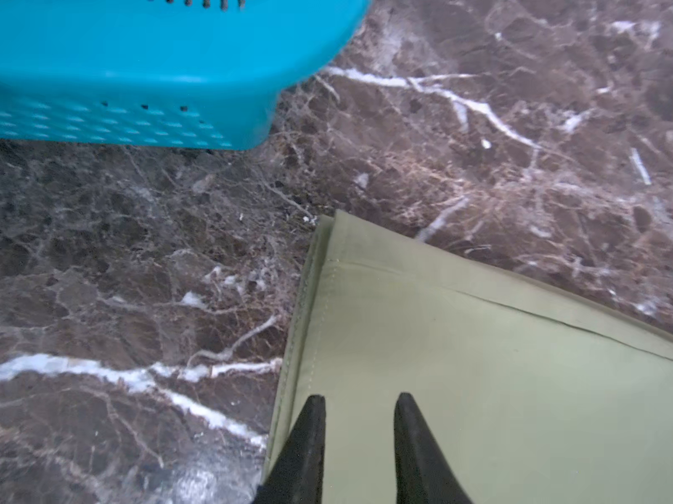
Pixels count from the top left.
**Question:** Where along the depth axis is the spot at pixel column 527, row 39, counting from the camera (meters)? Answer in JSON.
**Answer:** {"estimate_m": 0.181}

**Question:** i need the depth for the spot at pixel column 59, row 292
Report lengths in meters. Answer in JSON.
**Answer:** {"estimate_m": 0.141}

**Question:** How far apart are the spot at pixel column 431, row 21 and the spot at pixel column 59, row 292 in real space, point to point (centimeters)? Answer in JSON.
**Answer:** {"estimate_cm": 24.6}

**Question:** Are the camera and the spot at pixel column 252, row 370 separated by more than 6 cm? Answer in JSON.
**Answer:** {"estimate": true}

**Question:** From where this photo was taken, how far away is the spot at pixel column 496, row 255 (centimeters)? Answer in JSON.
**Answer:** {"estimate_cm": 16.2}

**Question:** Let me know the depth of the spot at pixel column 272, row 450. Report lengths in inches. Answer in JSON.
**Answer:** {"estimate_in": 5.5}

